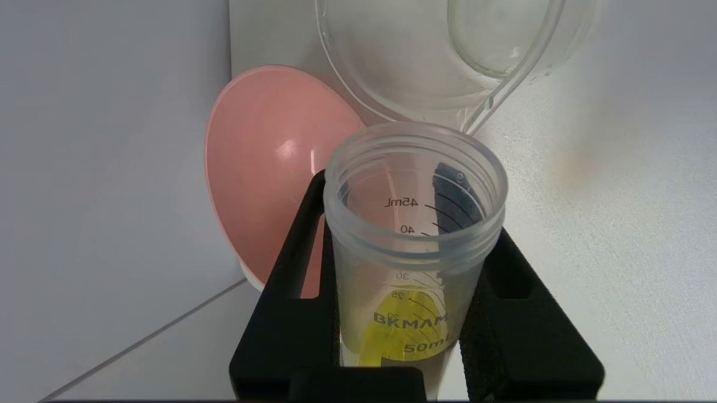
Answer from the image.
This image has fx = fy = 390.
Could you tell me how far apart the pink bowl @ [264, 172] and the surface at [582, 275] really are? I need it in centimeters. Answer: 21.6
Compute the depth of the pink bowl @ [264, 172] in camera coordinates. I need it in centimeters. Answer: 28.2
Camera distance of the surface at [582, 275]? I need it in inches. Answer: 8.7
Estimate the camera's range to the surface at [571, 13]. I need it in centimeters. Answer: 18.4
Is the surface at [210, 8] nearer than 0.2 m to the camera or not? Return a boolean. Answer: False
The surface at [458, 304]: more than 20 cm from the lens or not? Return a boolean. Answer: False
